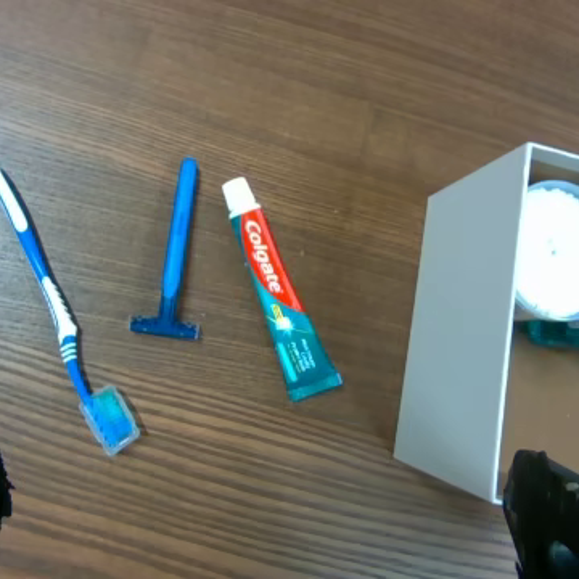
### To bring the toothpaste tube at 279,290 horizontally closer to the blue razor at 177,250, is moving it rightward in the image the wrong way?
Yes

### Would turning the camera right reduce the error in centring the blue toothbrush at 57,322?
No

### Suppose I flip the picture like a mirror. Where does the blue toothbrush at 57,322 land relative to the toothpaste tube at 279,290: right or left?
Right

